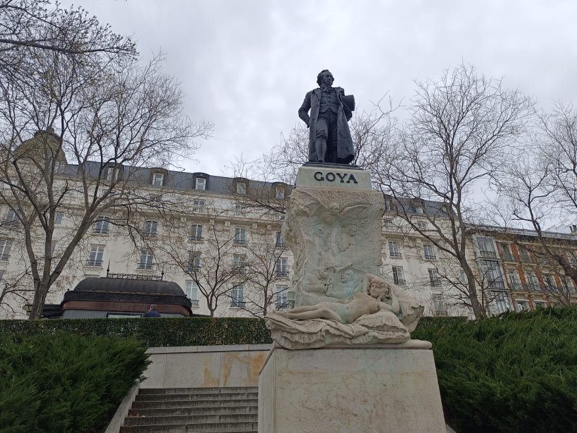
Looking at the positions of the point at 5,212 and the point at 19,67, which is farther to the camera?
the point at 5,212

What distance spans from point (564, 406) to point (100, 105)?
17148 millimetres

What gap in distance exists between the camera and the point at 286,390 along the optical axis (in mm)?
3898

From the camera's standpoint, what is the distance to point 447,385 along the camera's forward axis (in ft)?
17.3

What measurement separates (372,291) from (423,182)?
13430 mm

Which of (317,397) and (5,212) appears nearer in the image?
(317,397)

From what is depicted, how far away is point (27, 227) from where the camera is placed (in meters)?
14.8

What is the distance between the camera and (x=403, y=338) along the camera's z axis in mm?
4211

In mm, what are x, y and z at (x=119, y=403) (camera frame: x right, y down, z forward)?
(-3199, 3557, 7675)

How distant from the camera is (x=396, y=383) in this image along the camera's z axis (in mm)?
4044

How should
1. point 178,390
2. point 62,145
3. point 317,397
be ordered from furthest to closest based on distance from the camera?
point 62,145
point 178,390
point 317,397

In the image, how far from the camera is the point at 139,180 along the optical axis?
703 inches

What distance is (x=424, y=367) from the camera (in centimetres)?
417

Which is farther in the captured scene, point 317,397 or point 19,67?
point 19,67

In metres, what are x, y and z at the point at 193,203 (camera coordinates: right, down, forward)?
(-7.53, -1.06, 31.77)

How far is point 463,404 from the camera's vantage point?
4983mm

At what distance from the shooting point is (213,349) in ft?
37.8

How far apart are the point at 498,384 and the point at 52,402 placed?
5418 millimetres

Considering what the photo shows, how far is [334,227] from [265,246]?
19.4 metres

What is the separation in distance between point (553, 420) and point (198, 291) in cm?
2878

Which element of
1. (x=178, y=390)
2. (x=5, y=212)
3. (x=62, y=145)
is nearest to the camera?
(x=178, y=390)

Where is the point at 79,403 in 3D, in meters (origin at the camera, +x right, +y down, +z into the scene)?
(-2.85, 2.56, 5.56)

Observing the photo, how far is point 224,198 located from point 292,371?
2937 centimetres
